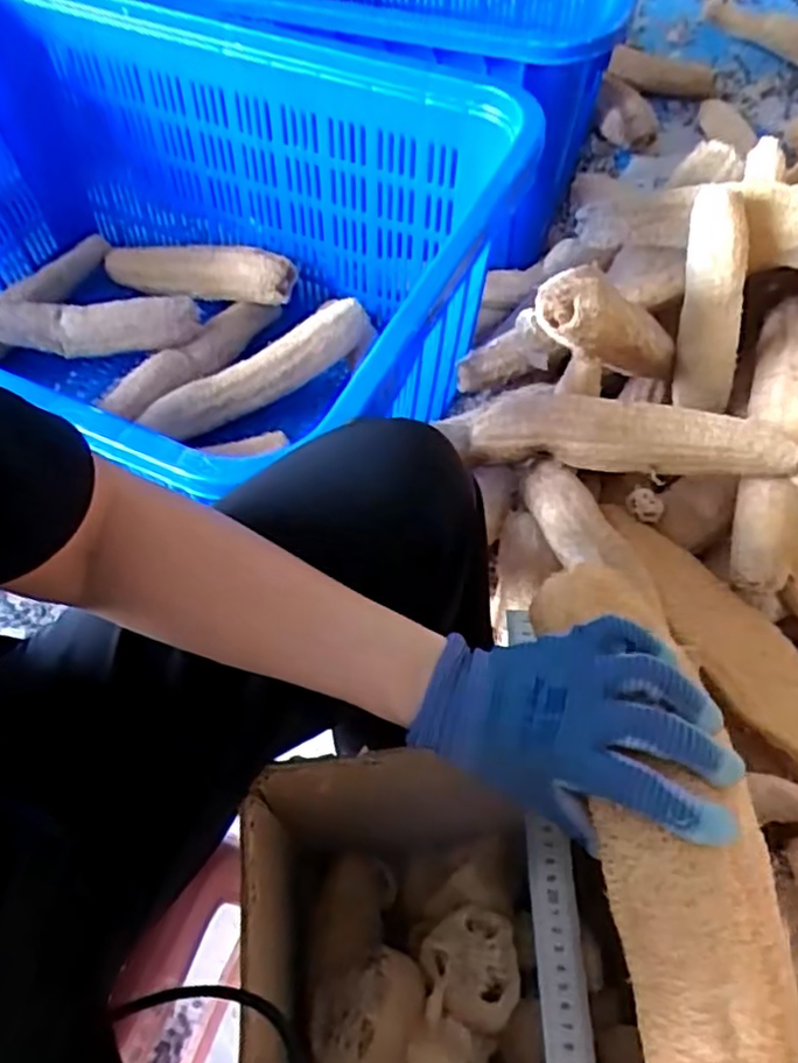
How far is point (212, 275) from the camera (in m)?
1.099
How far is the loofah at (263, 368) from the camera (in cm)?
101.8
